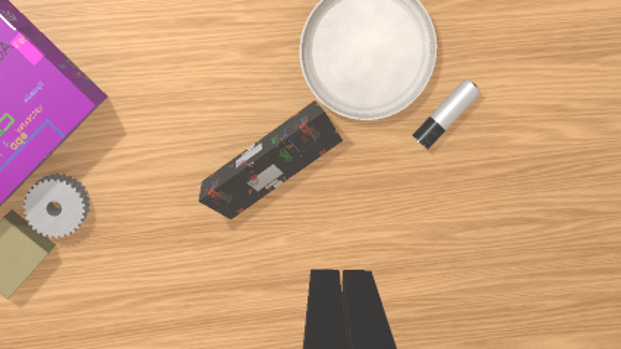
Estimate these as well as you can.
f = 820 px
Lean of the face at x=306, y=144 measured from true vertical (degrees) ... 29
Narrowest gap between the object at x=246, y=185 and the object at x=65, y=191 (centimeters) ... 8
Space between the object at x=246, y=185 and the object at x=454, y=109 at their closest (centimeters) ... 5
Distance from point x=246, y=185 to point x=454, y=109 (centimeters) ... 14
